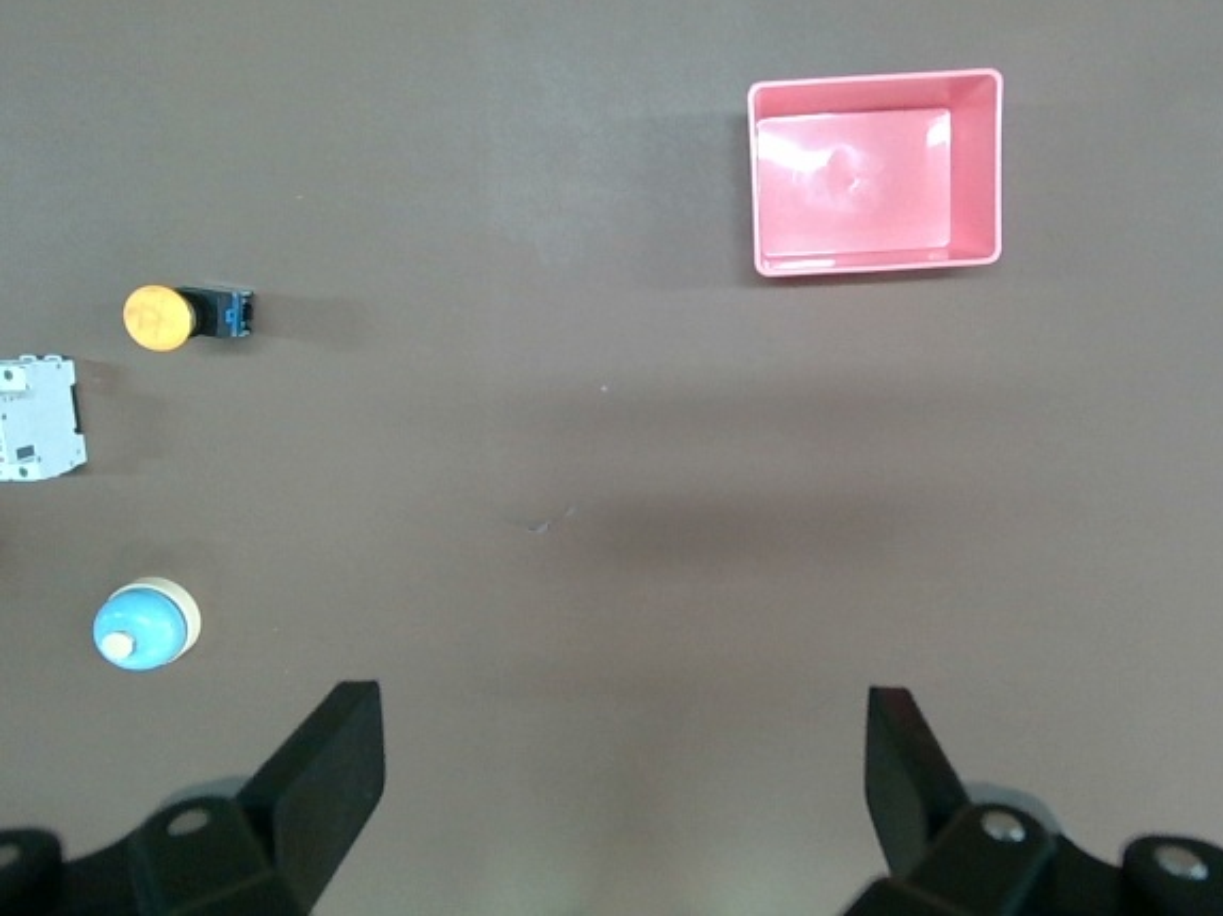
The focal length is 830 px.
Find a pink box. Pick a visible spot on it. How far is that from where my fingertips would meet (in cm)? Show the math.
Where the fingertips would meet: pixel (632, 708), depth ≈ 16.4 cm
Pink box: pixel (872, 171), depth ≈ 54.0 cm
Forward = object depth − fingertip depth = 54.0 − 16.4 = 37.6 cm
Right of the fingertips ≈ 13.2 cm
Down from the fingertips ≈ -21.5 cm
Straight-line distance = √(forward² + right² + down²) = √(37.6² + 13.2² + (-21.5)²) = 45.3 cm
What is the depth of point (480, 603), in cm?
59.5
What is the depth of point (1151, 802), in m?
0.623
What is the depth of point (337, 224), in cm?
54.7
